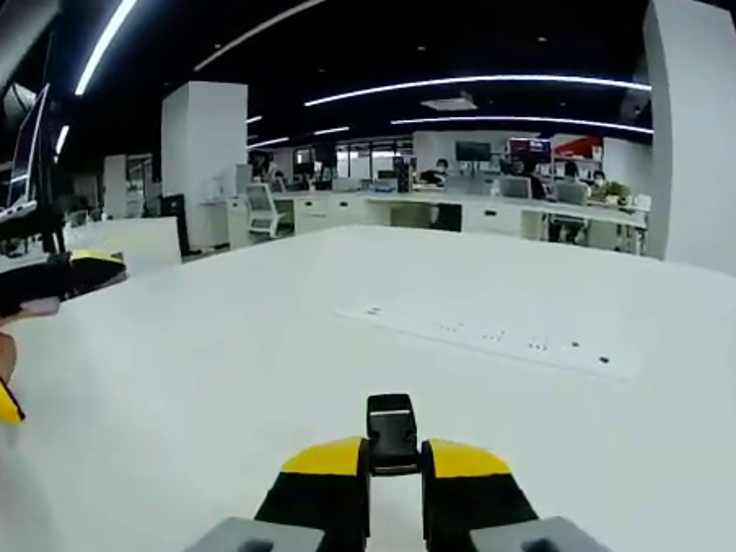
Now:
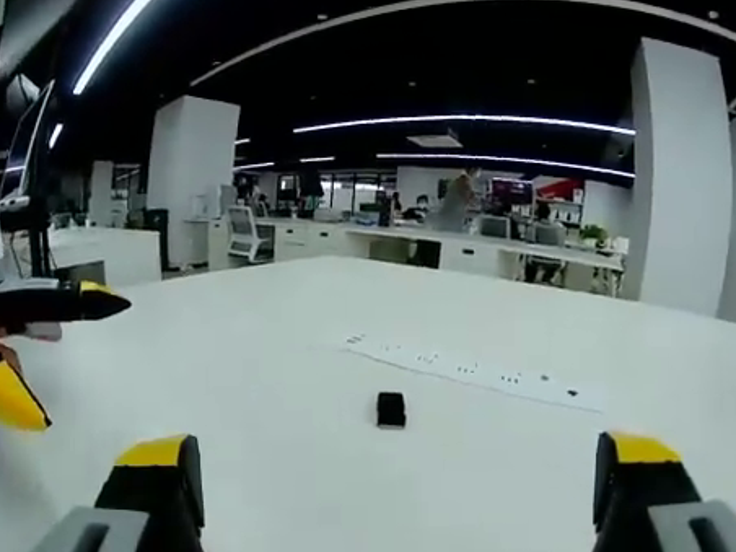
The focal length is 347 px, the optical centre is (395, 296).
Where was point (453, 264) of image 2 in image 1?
[475, 226]
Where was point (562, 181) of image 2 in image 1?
[580, 139]
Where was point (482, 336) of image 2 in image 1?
[505, 300]
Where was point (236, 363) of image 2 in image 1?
[249, 344]
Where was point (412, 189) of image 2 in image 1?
[430, 154]
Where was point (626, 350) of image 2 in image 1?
[654, 313]
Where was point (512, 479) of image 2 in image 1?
[535, 460]
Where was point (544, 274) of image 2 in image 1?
[568, 233]
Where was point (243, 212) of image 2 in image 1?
[260, 189]
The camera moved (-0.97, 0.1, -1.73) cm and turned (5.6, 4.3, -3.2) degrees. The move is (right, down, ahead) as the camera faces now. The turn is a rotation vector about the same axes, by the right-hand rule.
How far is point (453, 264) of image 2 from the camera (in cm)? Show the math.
Same point in image 1: (475, 226)
Lens distortion: small
Corrected for the turn = (475, 226) rotated by (-5.6, -4.3, 3.2) degrees = (450, 265)
Disparity in x = 450 − 453 = -3 px, too small to triangulate
Depth ≈ 241.8 cm
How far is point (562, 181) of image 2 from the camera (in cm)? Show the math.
Same point in image 1: (580, 139)
Lens distortion: too large to triangulate
Depth ≈ 442.9 cm
